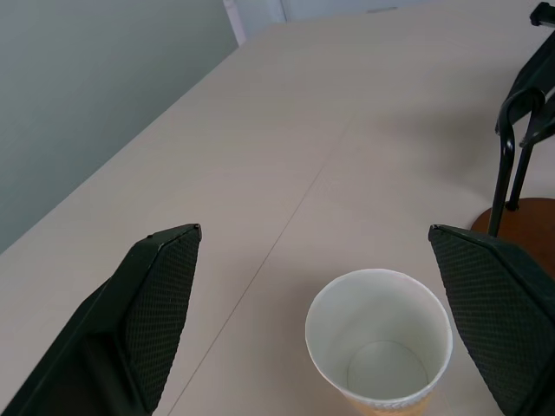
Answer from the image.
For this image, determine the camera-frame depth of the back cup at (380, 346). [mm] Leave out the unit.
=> 240
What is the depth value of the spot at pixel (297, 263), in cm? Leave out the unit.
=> 31.4
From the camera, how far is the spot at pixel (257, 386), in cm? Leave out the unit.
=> 24.6
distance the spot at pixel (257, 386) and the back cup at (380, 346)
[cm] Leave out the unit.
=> 9.3
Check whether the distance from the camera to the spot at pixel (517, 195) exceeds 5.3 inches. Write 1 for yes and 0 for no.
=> 1
